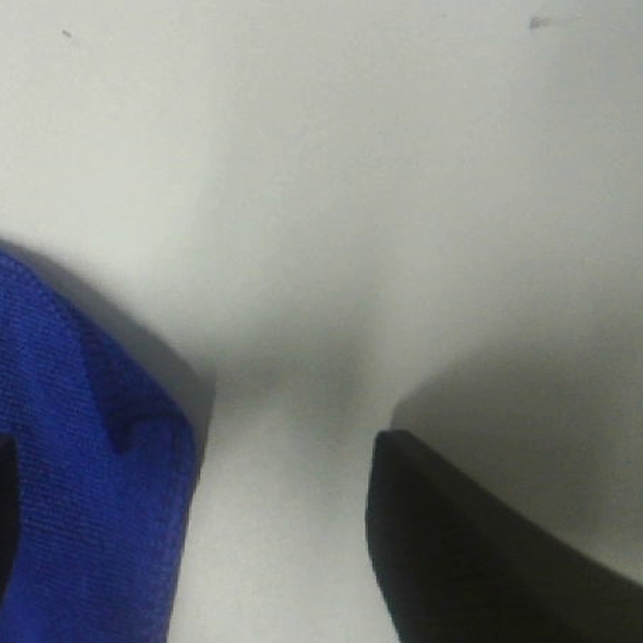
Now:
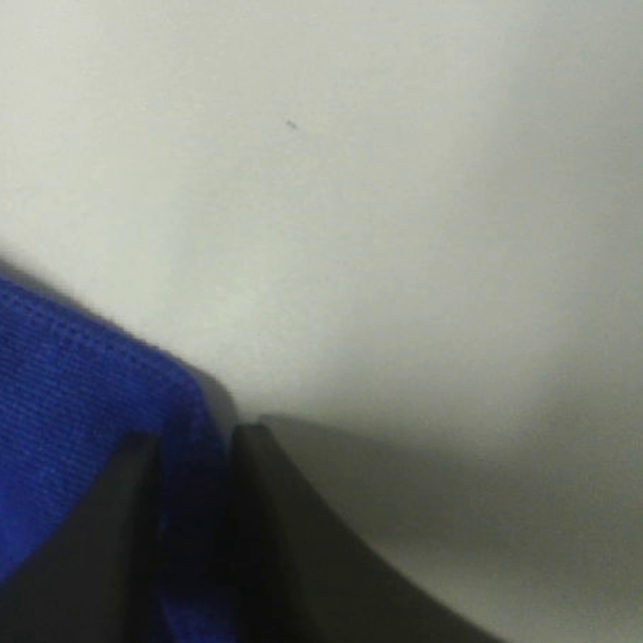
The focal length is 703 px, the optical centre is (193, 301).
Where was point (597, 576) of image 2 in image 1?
[328, 376]
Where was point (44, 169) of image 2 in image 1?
out of view
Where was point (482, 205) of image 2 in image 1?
[213, 109]
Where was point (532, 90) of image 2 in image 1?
[230, 16]
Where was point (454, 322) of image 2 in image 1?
[208, 201]
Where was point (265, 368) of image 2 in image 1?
[90, 260]
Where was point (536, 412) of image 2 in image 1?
[271, 260]
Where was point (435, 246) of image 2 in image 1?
[187, 145]
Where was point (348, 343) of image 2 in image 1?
[142, 230]
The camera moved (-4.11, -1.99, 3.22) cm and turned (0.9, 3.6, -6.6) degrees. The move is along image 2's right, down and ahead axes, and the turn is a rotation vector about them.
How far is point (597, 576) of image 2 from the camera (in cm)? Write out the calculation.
Same point in image 1: (328, 376)
Lens distortion: small
With the camera's turn undone = (328, 376) rotated by (-0.9, -3.6, 6.6) degrees = (273, 399)
Parallax in x = 273 - 597 = -324 px
Pixels from centre = 273 - 193 = 80 px
Depth = (focal length * move right - pixels from centre * move ahead) / parallax = (703 * (-4.11) - 80 * 3.22) / (-324) = (-2889.33 - 257.6) / (-324) = -3146.93 / (-324) = 9.7 cm
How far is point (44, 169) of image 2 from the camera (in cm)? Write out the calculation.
Same point in image 1: out of view, so can't triangulate
Estimated depth ~ 12.4 cm
